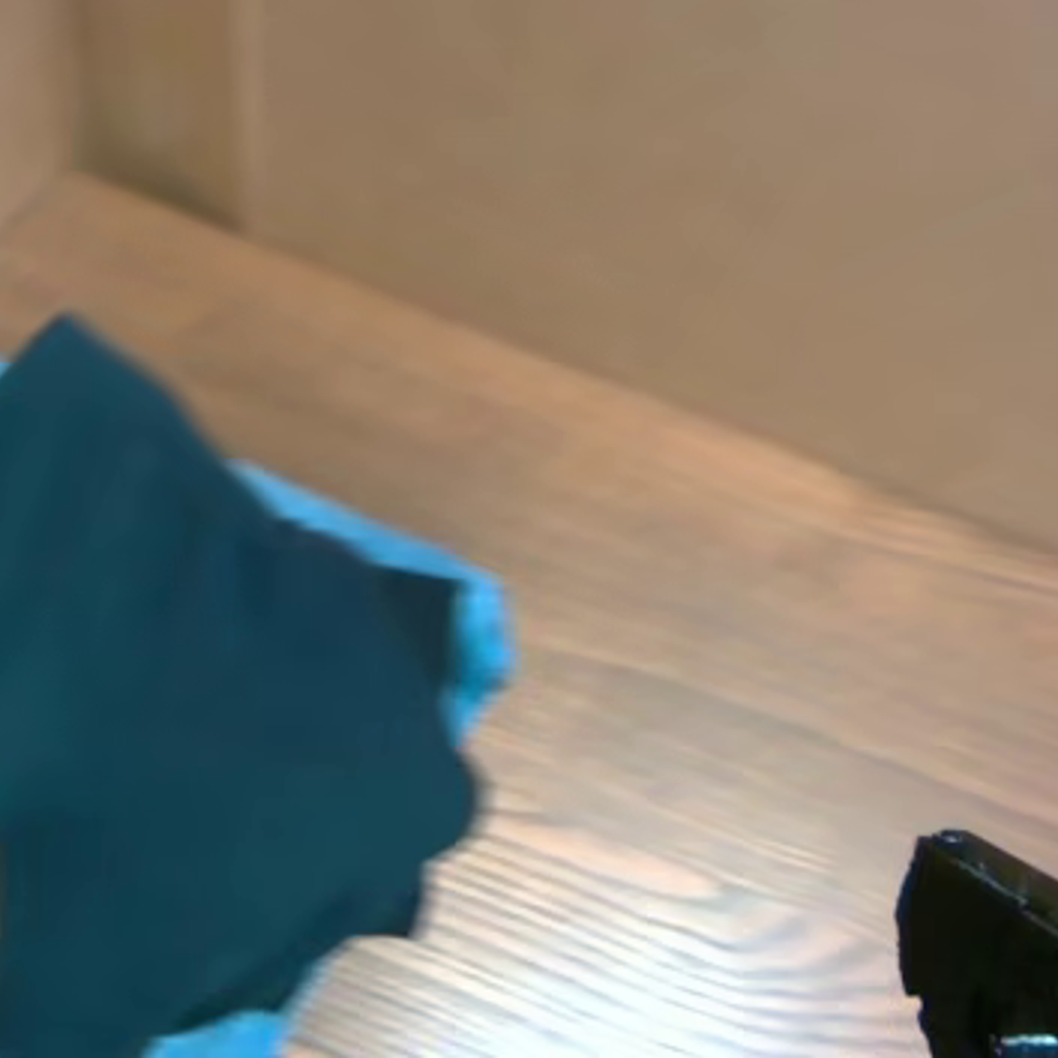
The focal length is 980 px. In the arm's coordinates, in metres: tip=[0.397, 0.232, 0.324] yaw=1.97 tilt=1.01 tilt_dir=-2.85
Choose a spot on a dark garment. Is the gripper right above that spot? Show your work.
Dark garment: at (13, 624)
Going straight down, the gripper lands at: (311, 1045)
Offset right in the image ≈ -0.111 m
Offset up in the image ≈ 0.113 m
Image right, in the arm's axes = (cos(yaw), sin(yaw)) = (cos(1.97), sin(1.97)) = (-0.389, 0.921)
Image up, in the arm's axes = (-sin(yaw), cos(yaw)) = (-0.921, -0.389)
Move = offset right * image right + offset up * image up = -0.111 * (-0.389, 0.921) + 0.113 * (-0.921, -0.389) = (-0.061, -0.146) m
New position = tip + move = (0.397, 0.232) + (-0.061, -0.146) = (0.336, 0.086) m
Distance to move = sqrt((-0.061)^2 + (-0.146)^2) = 0.158 m
Lined up (within 0.02 m)? 0.158 >= 0.02, so no
